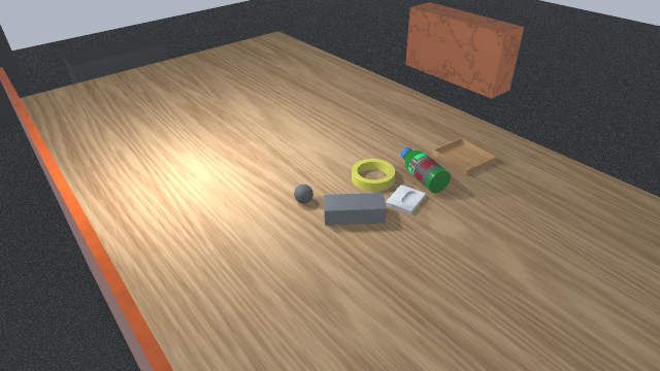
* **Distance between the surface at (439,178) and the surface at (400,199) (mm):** 100 millimetres
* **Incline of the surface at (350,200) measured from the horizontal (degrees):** 0 degrees
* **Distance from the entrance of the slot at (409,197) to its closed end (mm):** 6 millimetres
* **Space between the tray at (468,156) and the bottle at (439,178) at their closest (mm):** 56 millimetres
